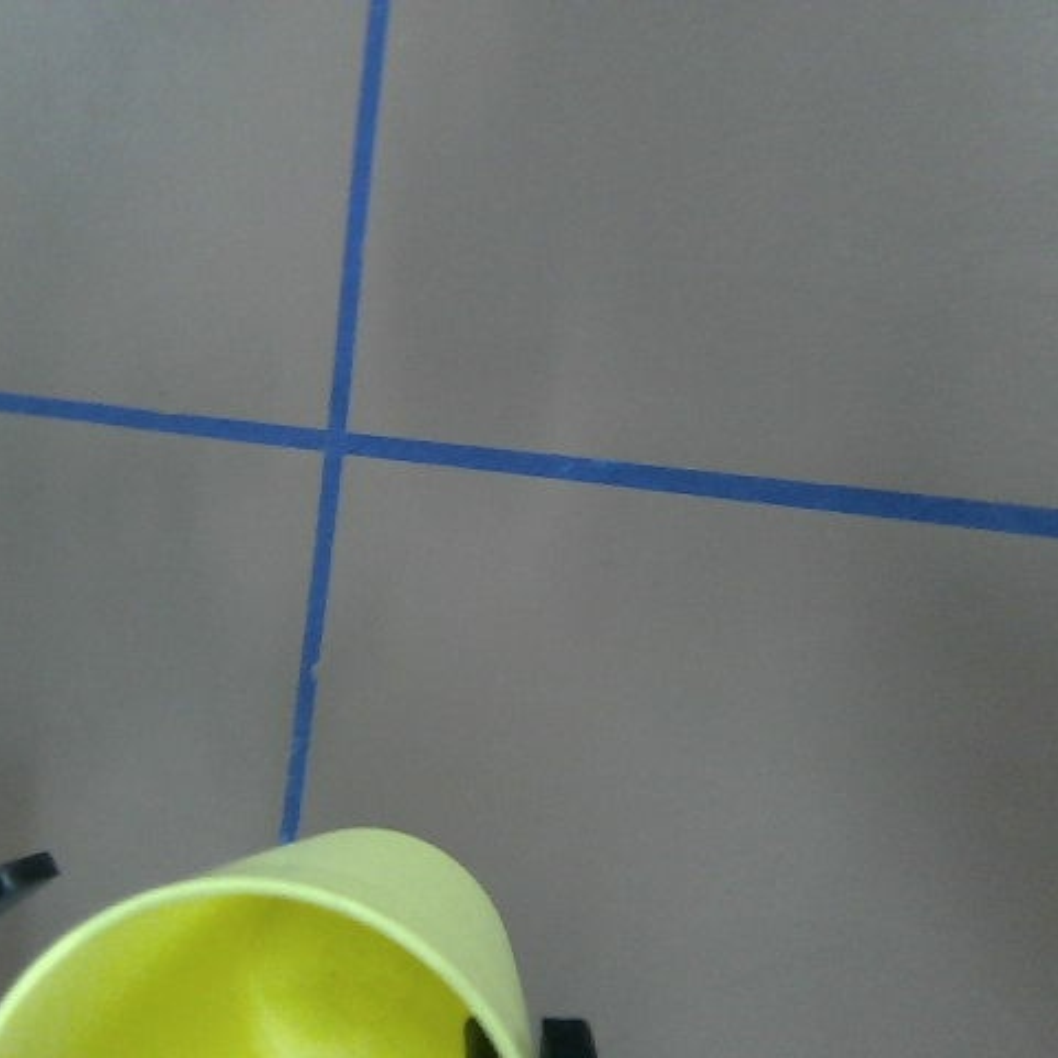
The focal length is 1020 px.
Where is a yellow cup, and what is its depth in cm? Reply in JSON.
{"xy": [344, 942], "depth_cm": 21.0}
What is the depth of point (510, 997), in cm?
16.7
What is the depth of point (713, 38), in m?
0.387
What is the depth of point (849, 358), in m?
0.372
